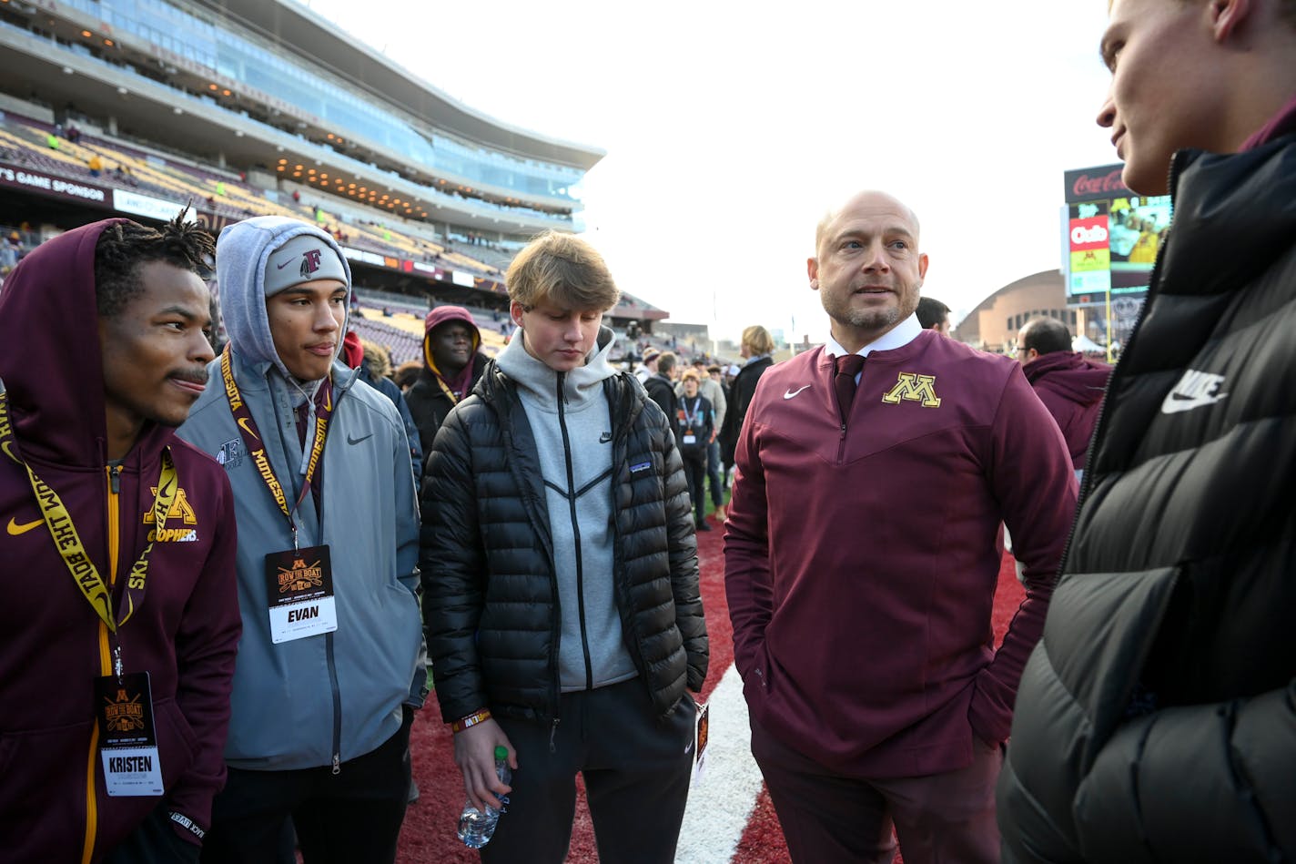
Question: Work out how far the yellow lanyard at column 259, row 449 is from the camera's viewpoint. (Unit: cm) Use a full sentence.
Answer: The range from the camera to the yellow lanyard at column 259, row 449 is 132.7 centimetres.

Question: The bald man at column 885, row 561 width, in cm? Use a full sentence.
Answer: In reality, the bald man at column 885, row 561 is 49.0 centimetres wide.

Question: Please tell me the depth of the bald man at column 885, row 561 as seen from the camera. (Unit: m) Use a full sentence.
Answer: The bald man at column 885, row 561 is at a depth of 1.249 metres.

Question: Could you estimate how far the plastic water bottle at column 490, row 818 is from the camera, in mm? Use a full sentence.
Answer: The camera sees the plastic water bottle at column 490, row 818 at a depth of 1327 millimetres.

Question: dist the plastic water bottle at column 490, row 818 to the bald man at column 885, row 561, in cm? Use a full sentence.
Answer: A straight line from the plastic water bottle at column 490, row 818 to the bald man at column 885, row 561 would be 72.0 centimetres long.

